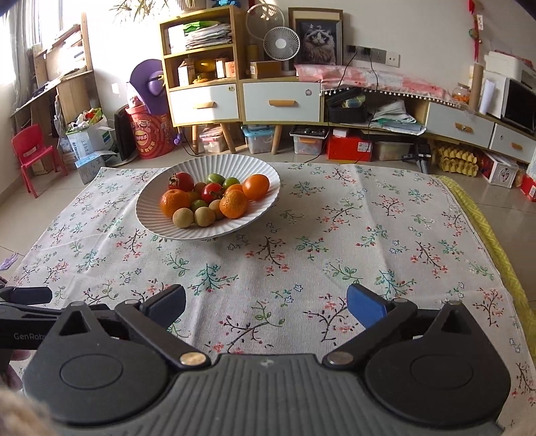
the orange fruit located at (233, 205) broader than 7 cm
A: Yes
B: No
B
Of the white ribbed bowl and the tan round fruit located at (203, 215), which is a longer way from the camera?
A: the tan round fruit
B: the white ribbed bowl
B
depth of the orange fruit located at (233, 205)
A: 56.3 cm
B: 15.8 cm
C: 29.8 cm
C
